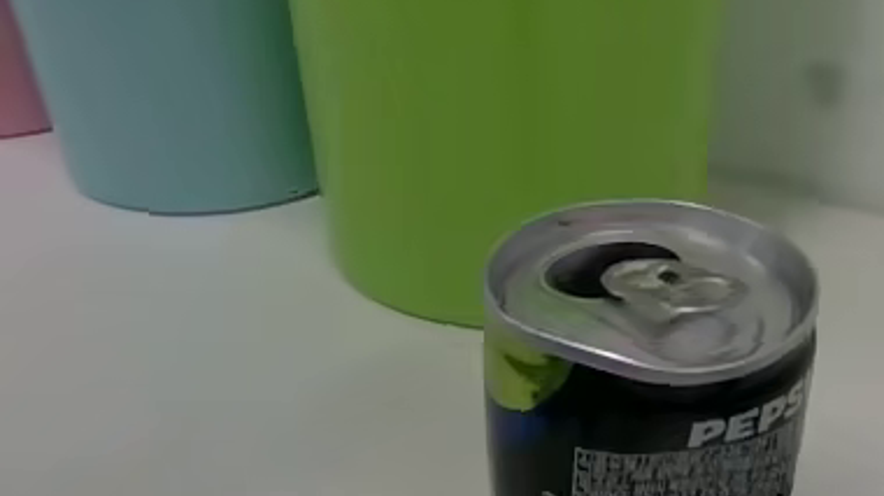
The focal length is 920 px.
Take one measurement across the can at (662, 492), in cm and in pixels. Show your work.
True span ≈ 4.8 cm
Endpoints: (494, 492), (789, 492)
Span in pixels = 789 − 494 = 295 px
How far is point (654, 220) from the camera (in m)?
0.162
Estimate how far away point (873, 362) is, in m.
0.303
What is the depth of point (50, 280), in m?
0.346
